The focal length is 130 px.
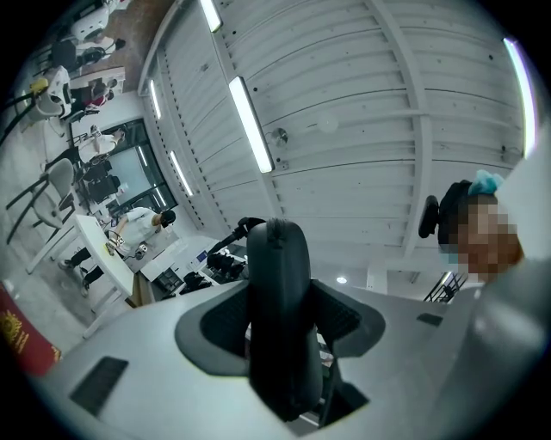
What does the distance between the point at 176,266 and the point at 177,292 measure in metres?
3.29

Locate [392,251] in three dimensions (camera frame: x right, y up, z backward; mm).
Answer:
(1680, -492, -1542)

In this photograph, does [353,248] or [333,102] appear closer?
[333,102]

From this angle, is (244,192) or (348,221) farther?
(244,192)

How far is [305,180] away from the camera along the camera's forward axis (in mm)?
1734

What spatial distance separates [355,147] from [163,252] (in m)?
5.16

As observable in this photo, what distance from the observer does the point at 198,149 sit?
2.44 metres

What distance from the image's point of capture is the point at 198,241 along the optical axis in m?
4.49

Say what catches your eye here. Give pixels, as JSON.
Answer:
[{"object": "case", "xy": [278, 308]}]

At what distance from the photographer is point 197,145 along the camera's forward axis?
7.786 feet

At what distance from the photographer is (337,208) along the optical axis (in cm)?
172.4

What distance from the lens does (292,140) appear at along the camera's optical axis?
1.50 metres

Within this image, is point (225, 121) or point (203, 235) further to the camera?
point (203, 235)

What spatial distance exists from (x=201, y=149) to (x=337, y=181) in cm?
275.1

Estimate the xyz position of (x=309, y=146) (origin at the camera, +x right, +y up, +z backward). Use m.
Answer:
(0.375, 0.883, -1.454)

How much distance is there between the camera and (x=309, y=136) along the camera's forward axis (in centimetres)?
138.1

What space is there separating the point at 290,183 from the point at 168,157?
4.38 metres

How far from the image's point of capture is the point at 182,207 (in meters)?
4.10
